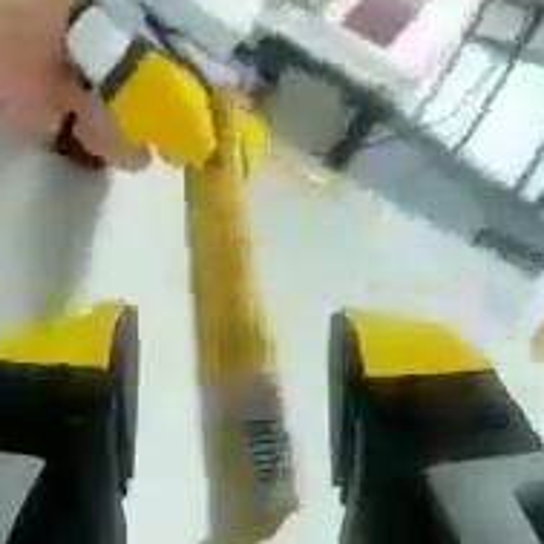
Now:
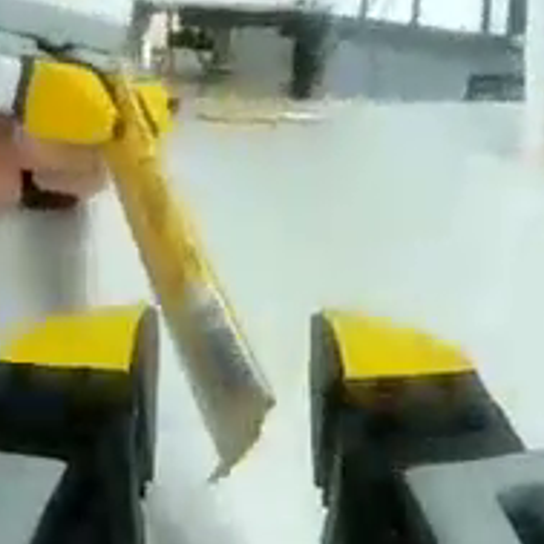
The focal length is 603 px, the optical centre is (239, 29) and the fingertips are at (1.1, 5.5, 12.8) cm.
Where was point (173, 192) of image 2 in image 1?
[249, 244]
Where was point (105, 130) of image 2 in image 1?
[199, 156]
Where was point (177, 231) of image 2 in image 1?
[249, 306]
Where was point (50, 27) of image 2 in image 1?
[162, 1]
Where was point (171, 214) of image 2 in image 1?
[246, 282]
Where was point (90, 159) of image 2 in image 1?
[145, 147]
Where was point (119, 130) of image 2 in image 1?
[214, 163]
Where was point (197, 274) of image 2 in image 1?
[260, 357]
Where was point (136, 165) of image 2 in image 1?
[222, 209]
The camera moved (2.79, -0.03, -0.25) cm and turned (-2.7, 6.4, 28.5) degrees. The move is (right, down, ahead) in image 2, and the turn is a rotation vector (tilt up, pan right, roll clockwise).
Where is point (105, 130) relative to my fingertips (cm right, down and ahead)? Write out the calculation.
Match in image 1: (199, 156)
Lens distortion: small
With the camera's turn undone = (199, 156) rotated by (2.7, -6.4, -28.5) degrees = (193, 149)
Shift in x = 193 - 105 = 88 px
Pixels from centre = 193 - 239 = -46 px
Depth = (focal length * move right - pixels from centre * move ahead) / shift = (603 * 2.79 - (-46) * (-0.25)) / 88 = (1682.37 - 11.5) / 88 = 1670.87 / 88 = 19.0 cm
Right of the camera = (x - centre x) * depth / focal length = (105 - 239) * 19.0 / 603 = -4.2 cm
Down from the camera = (y - centre y) * depth / focal length = (130 - 29) * 19.0 / 603 = 3.2 cm
From the fingertips = (right, down, depth) - fingertips = (-4.2, 3.2, 19.0) - (1.1, 5.5, 12.8) = (-5.3, -2.3, 6.2) cm
Between the fingers? no
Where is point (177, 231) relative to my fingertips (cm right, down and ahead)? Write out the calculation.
Match in image 1: (249, 306)
Lens distortion: too large to triangulate
Depth by eye ≈ 15.9 cm
Right of the camera ≈ -1.7 cm
Down from the camera ≈ 5.6 cm
From the fingertips = (right, down, depth) - fingertips = (-1.7, 5.6, 15.9) - (1.1, 5.5, 12.8) = (-2.8, 0.1, 3.1) cm
Between the fingers? no
